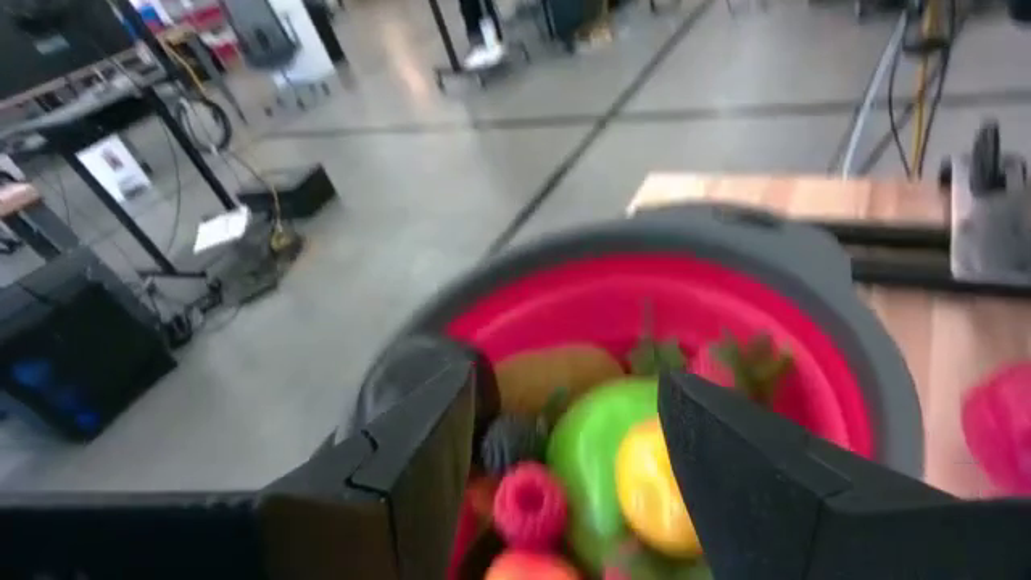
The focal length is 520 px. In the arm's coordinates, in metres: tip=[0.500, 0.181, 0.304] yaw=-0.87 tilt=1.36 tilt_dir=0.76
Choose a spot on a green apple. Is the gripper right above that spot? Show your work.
Green apple: at (600, 443)
Spot straight below the gripper: (614, 542)
Error right in the image ~ 0.000 m
Error up in the image ~ 0.033 m
Image right, in the arm's axes = (cos(yaw), sin(yaw)) = (cos(-0.87), sin(-0.87)) = (0.645, -0.764)
Image up, in the arm's axes = (-sin(yaw), cos(yaw)) = (0.764, 0.645)
Move = error right * image right + error up * image up = 0.000 * (0.645, -0.764) + 0.033 * (0.764, 0.645) = (0.025, 0.021) m
Goal = tip + move = (0.500, 0.181) + (0.025, 0.021) = (0.525, 0.202) m
Distance to move = sqrt(0.025**2 + 0.021**2) = 0.033 m
Lined up (within 0.02 m)? 0.033 >= 0.02, so no
